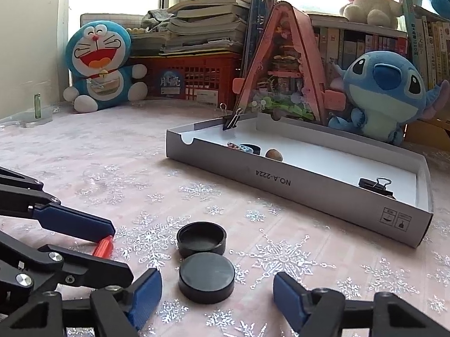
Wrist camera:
Question: If the arm picks up the black cap near (198, 236) and sets it down on the blue plush toy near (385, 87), is its sideways motion in the image leftward?
Answer: No

Question: If the picture were gradually cropped from its left side, which of the blue plush toy or the round black disc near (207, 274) would survive longer?
Answer: The blue plush toy

Question: After exchanging the positions of the round black disc and the blue plush toy, would the camera see the blue plush toy as the more distant of the two?
Answer: No

Question: If you ran a tape measure from the lens to each object, which of the blue plush toy or the black cap near (198, 236) would give the larger reading?
Answer: The blue plush toy

